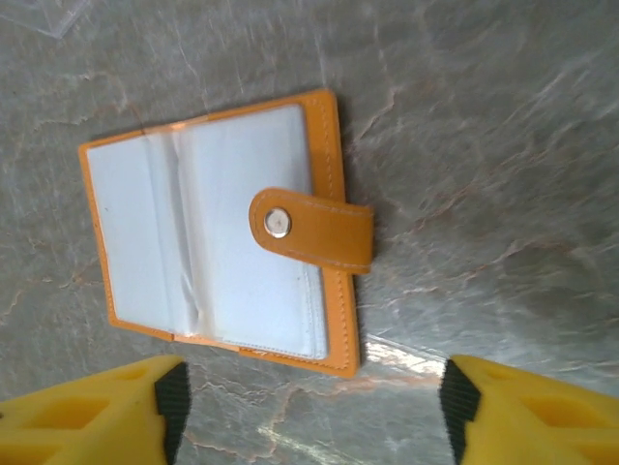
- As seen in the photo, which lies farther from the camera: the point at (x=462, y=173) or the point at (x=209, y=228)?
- The point at (x=209, y=228)
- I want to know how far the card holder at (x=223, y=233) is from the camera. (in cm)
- Around 15.6 centimeters
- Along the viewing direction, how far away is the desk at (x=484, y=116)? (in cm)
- Around 10.7 centimeters
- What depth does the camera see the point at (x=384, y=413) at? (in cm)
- Around 14.1 centimeters
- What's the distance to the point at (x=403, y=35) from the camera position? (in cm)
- Around 11.5 centimeters
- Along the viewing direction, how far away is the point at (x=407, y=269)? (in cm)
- Around 12.7 centimeters
